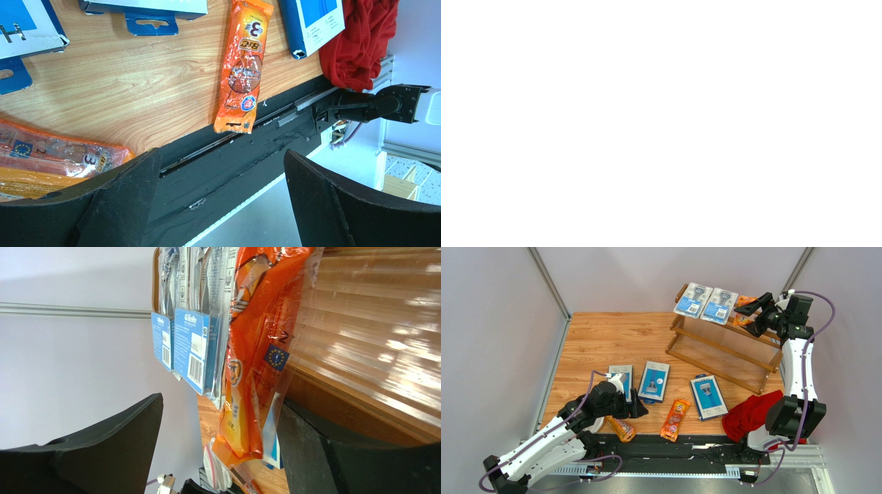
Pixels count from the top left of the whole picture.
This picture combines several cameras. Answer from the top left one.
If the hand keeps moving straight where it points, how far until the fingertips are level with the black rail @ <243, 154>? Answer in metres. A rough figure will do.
Estimated 0.11 m.
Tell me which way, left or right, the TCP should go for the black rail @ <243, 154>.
Hmm, right.
